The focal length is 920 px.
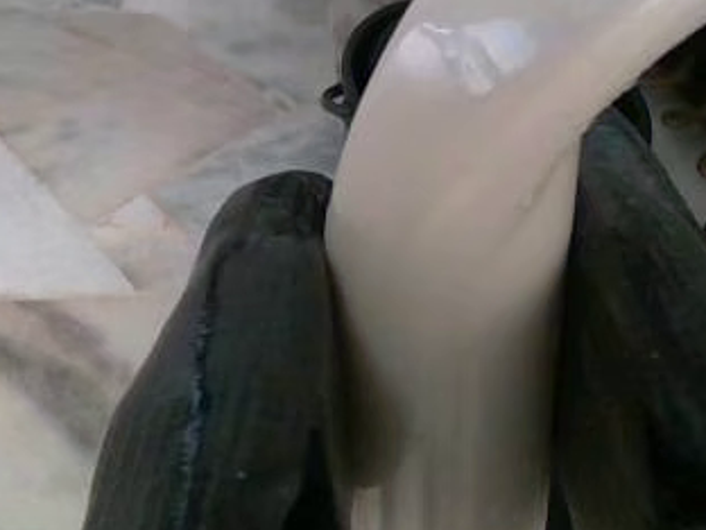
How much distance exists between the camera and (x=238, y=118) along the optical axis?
1.095m

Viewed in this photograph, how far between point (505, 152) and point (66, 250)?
921 mm

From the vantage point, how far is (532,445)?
3.24 inches

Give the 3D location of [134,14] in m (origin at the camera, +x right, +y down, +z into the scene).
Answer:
(-0.295, -0.338, 1.199)

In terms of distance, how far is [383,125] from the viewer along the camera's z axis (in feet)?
0.226

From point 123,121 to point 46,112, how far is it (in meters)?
0.091

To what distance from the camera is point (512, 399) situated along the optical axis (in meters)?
0.077

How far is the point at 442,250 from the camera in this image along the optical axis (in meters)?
0.067

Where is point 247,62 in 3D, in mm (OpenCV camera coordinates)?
(-137, -264, 1169)

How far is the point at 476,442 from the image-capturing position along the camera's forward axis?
80mm

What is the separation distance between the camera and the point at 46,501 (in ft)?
2.557

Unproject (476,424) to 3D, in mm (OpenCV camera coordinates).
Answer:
(10, 13, 78)

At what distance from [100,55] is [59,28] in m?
0.077

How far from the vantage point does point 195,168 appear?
40.58 inches

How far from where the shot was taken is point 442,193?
2.56 inches

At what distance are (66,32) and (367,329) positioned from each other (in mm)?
1182

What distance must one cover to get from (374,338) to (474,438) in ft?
0.041
